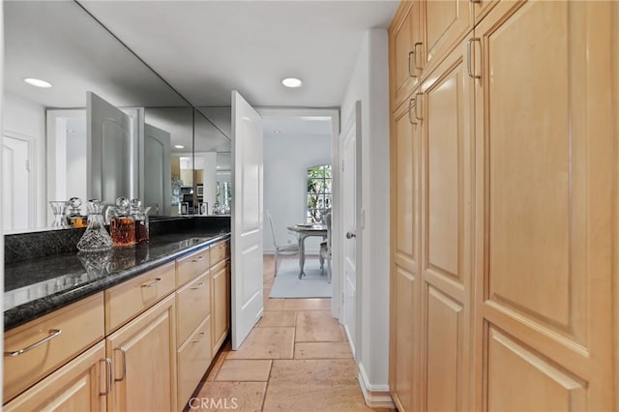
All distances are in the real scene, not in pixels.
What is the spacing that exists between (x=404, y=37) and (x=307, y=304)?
2709 mm

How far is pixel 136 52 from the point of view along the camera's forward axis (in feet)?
6.54

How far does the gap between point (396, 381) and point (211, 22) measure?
2.17 meters

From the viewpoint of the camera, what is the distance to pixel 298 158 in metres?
6.63

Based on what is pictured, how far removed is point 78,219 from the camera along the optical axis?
5.09 feet

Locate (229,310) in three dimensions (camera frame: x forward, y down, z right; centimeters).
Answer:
(244, 85, -64)

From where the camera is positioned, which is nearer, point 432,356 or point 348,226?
point 432,356

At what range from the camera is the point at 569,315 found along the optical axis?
0.59 meters

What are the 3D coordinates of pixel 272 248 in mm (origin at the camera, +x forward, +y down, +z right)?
(6508, 904, -800)

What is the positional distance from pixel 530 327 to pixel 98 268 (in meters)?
1.34

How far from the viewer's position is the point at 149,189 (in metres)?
2.27

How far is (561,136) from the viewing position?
0.61 m

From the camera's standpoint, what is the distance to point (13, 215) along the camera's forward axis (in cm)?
121

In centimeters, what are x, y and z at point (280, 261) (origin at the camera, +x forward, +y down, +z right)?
(559, 103, -54)

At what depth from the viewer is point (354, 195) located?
2023 millimetres

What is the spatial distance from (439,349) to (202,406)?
1359mm

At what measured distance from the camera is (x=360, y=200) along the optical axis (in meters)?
1.91

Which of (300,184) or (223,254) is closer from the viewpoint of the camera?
(223,254)

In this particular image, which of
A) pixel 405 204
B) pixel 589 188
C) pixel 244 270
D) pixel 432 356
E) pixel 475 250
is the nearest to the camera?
pixel 589 188

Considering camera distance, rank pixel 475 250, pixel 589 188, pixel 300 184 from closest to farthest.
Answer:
pixel 589 188, pixel 475 250, pixel 300 184

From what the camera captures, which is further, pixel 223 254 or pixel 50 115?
pixel 223 254

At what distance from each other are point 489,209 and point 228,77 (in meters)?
2.19

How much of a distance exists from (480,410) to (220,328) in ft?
5.86
